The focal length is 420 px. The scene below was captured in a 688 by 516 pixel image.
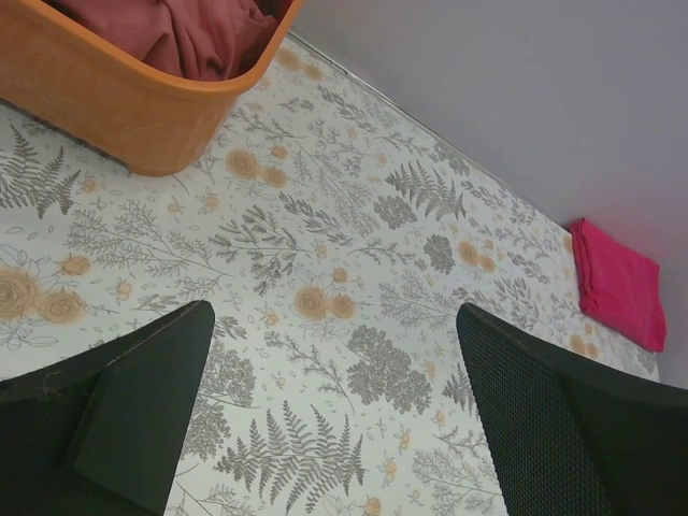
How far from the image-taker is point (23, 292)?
34.5cm

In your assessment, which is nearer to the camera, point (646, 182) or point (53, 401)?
point (53, 401)

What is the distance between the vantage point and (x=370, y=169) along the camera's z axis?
1.964ft

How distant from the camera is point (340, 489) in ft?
1.374

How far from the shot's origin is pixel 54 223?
1.226ft

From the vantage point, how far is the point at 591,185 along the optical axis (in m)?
0.745

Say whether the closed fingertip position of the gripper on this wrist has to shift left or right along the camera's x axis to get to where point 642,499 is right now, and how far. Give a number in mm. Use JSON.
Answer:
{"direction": "right", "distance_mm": 48}

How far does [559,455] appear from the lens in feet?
0.268

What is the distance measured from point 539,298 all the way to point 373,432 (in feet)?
1.299

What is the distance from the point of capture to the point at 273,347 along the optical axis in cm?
43.6

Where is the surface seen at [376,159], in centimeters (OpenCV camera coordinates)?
(6.0, -14.9, 61.2)

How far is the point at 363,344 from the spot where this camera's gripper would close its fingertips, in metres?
0.354

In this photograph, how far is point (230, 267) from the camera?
443 mm

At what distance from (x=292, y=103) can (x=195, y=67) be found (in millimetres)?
226

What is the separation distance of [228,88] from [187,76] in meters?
0.073

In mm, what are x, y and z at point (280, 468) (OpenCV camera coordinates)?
(-53, 196, 398)

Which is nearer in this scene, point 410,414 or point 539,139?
point 410,414

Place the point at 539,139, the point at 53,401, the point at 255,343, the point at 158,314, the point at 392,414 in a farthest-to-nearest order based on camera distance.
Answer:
the point at 539,139 > the point at 392,414 > the point at 255,343 > the point at 158,314 > the point at 53,401

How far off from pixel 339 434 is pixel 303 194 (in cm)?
28.2

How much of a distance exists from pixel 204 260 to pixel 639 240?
2.767 feet

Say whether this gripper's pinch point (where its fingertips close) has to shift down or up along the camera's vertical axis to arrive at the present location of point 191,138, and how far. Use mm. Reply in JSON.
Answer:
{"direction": "up", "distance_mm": 129}

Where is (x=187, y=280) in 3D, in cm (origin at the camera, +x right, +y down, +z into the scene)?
(-14.6, 1.8, 41.6)

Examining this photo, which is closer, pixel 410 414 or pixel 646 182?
pixel 410 414

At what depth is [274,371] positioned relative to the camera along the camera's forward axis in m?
0.428

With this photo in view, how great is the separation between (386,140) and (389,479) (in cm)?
45.9

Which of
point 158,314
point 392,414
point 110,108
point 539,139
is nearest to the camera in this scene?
point 110,108

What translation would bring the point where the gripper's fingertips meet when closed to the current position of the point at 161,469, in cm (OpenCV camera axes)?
(-4.4, 3.6, -4.0)
